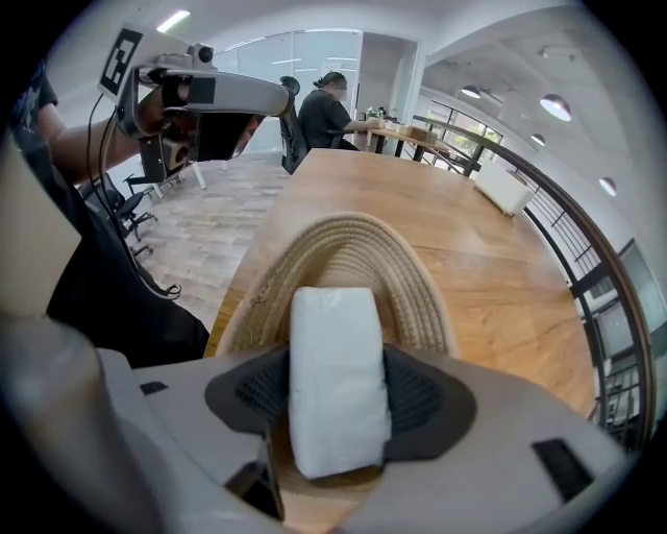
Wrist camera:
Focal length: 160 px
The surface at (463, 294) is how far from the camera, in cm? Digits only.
21.8
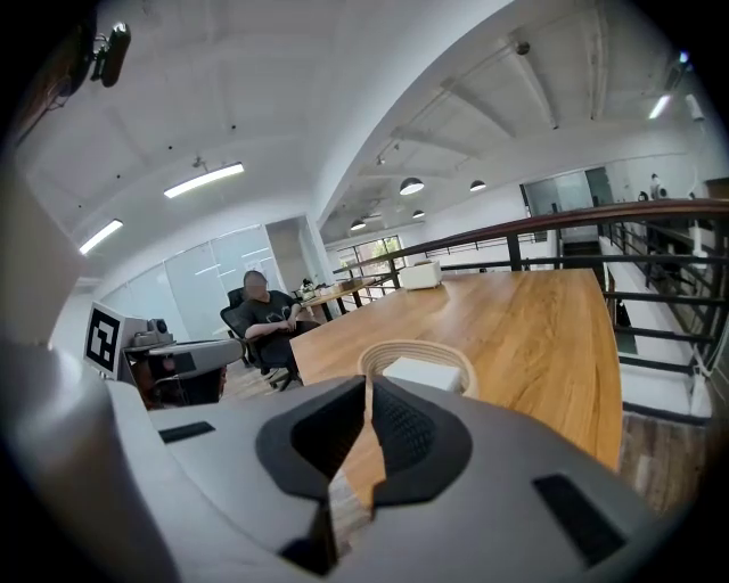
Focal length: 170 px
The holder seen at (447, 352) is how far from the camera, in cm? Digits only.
25.0
